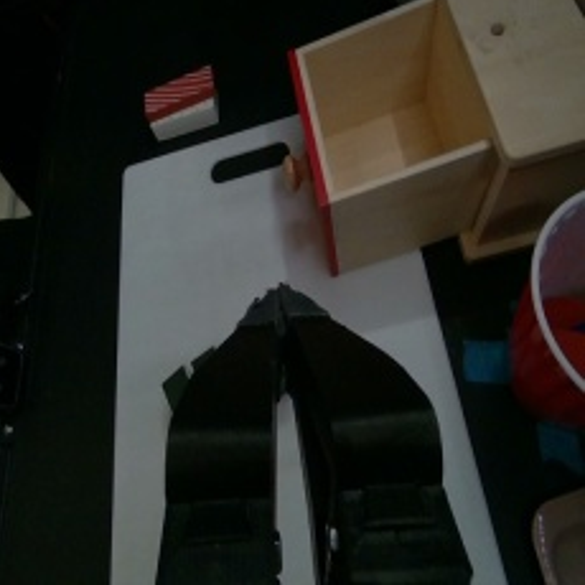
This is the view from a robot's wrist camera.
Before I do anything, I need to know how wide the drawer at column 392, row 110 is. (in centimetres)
roughly 12.0cm
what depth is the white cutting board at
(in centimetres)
roughly 38.8cm
